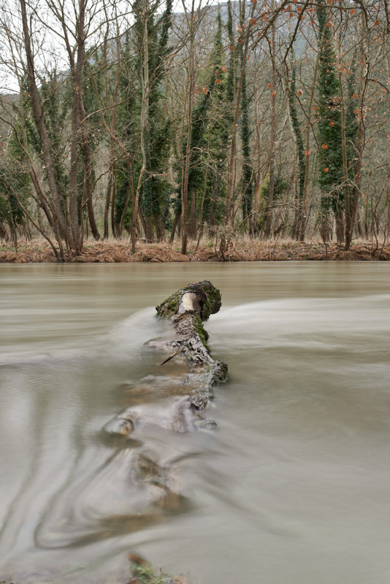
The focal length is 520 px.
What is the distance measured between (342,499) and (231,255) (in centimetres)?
1883

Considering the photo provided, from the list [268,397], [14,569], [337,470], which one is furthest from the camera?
[268,397]

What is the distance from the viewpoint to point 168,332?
392 cm

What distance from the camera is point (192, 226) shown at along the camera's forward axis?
28281mm

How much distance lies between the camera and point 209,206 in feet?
105

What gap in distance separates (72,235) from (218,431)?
17980 mm

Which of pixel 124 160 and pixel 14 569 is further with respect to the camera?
pixel 124 160

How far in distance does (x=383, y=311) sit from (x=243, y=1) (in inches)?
929

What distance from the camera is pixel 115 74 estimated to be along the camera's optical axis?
30.6 metres

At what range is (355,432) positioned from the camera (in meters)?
2.05

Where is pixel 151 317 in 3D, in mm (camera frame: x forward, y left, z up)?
(4992, 416, -248)

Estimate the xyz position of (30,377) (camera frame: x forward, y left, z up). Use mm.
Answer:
(2842, 899, -464)

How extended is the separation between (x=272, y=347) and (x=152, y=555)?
268 centimetres

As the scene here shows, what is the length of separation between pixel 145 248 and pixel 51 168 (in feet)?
15.0

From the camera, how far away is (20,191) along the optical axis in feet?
86.9

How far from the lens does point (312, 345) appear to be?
12.7 feet

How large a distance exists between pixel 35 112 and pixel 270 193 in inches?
510

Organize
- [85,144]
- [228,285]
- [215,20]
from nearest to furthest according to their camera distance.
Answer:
[228,285], [85,144], [215,20]

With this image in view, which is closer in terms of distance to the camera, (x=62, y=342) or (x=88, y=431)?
(x=88, y=431)

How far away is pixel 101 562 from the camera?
1180mm

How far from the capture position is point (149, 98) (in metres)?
25.8

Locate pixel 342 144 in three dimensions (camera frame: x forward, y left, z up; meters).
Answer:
(20.73, -5.89, 5.86)

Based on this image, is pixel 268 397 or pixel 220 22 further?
pixel 220 22
